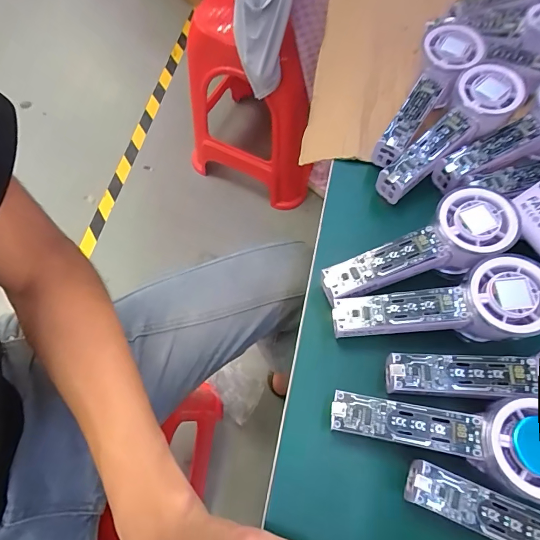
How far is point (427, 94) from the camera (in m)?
0.344
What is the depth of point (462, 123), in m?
0.327
